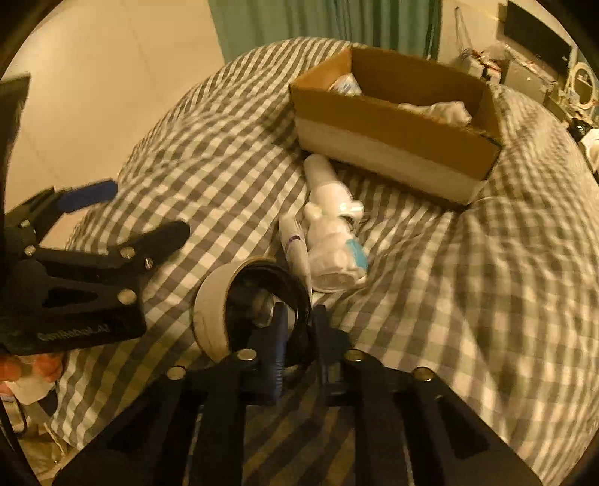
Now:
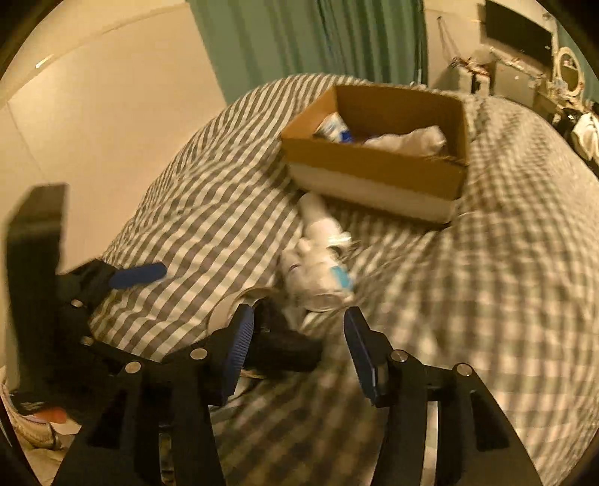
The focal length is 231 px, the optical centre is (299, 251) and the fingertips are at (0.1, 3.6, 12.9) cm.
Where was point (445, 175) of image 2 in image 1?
[480, 150]
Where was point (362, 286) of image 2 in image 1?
[376, 265]
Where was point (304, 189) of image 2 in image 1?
[309, 150]
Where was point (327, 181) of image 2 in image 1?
[338, 143]
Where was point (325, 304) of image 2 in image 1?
[333, 285]
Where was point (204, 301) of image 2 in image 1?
[186, 275]
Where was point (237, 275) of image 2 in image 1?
[229, 243]
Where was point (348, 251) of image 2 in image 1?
[359, 223]
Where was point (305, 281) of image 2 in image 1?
[311, 255]
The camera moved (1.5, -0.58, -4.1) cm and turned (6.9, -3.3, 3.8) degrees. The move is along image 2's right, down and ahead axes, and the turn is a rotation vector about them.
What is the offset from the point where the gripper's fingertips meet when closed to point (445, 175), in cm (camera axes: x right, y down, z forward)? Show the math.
Same point in image 1: (480, 150)
Lens distortion: too large to triangulate
Depth by eye ≈ 17.9 cm
Right of the camera ≈ 14.0 cm
Down from the camera ≈ -7.2 cm
From the fingertips = (right, down, depth) - fingertips = (14.0, -7.2, 17.9) - (0.1, 3.6, 12.9) = (13.9, -10.8, 5.0) cm
Between the fingers? no
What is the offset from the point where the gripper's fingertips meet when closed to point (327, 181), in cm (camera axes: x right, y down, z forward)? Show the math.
Same point in image 1: (338, 143)
Lens distortion: too large to triangulate
Depth by eye ≈ 27.4 cm
Right of the camera ≈ 3.5 cm
Down from the camera ≈ -8.6 cm
From the fingertips = (right, down, depth) - fingertips = (3.5, -8.6, 27.4) - (0.1, 3.6, 12.9) = (3.4, -12.2, 14.5) cm
Between the fingers? no
